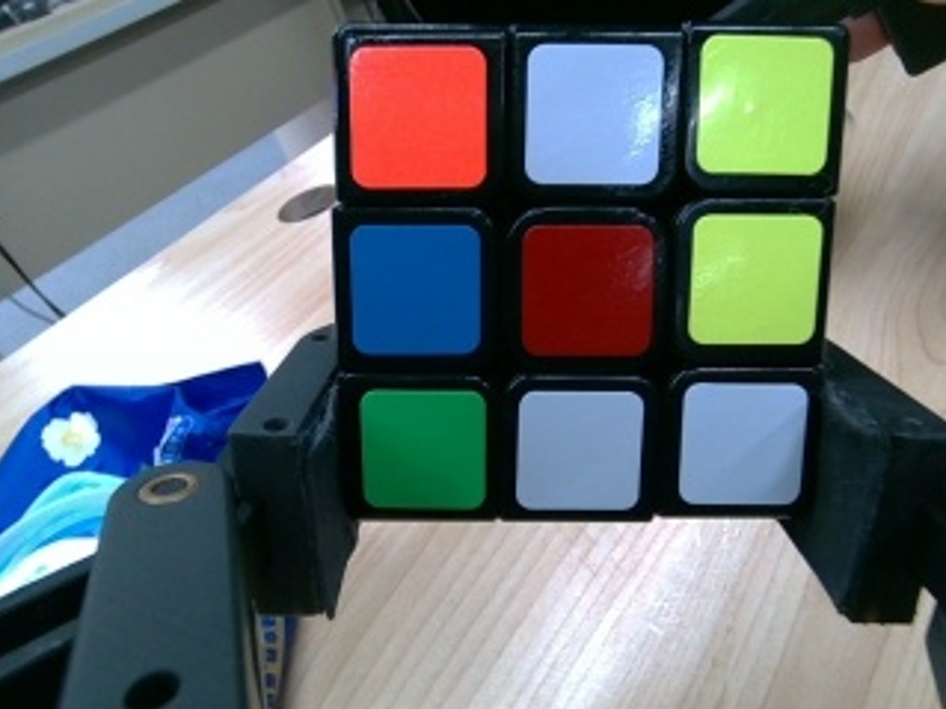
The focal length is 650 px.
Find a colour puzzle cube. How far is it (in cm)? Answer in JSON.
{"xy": [585, 170], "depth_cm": 7.7}
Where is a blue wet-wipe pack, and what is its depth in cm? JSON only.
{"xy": [111, 431], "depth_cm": 25.3}
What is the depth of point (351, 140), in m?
0.076
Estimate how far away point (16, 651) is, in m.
0.062
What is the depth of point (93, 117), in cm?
134.1
